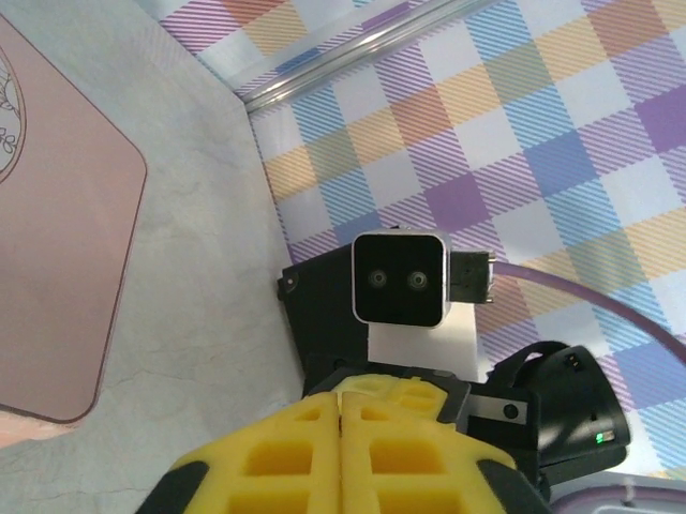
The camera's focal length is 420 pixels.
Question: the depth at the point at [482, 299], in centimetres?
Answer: 18.6

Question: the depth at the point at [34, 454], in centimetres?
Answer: 22.6

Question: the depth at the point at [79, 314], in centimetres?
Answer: 18.1

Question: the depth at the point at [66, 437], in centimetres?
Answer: 24.6

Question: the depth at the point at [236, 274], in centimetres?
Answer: 52.1

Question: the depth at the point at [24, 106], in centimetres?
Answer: 19.2

